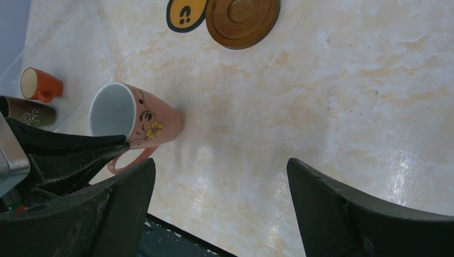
Dragging the pink floral cup to the left in the image: away from the centre or toward the centre?
[1] away from the centre
[2] toward the centre
-> [1]
When packing items in order from the camera's right side to its left side, would the gripper be packed after the pink floral cup?
[1] yes
[2] no
-> [2]
